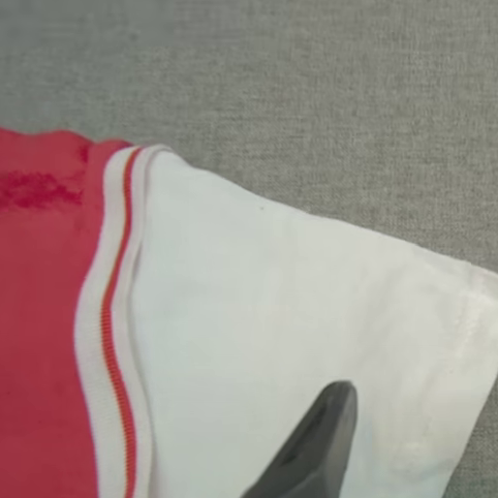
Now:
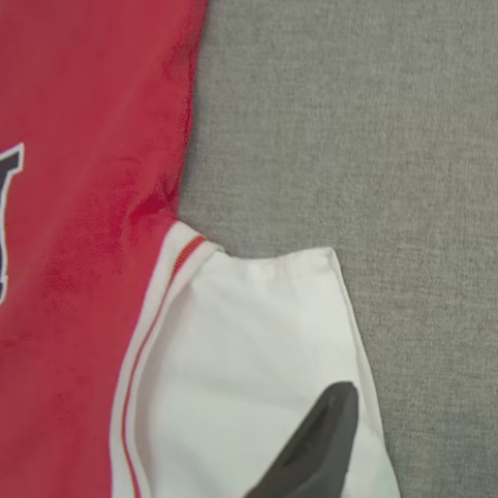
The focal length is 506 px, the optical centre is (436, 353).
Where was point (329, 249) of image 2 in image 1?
hidden
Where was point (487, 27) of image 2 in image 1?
[493, 142]
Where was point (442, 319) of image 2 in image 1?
out of view
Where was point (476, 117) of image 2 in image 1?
[494, 245]
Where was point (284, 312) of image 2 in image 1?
out of view
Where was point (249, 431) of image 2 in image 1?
out of view
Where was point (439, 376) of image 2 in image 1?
out of view
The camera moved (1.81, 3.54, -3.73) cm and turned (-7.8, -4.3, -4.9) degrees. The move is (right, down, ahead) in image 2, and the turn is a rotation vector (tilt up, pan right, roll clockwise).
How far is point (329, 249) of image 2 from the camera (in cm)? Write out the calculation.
Same point in image 1: hidden, so can't triangulate
Depth by eye ≈ 18.5 cm
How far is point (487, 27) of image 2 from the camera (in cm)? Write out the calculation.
Same point in image 1: (493, 142)
Lens distortion: too large to triangulate
Depth by eye ≈ 18.9 cm
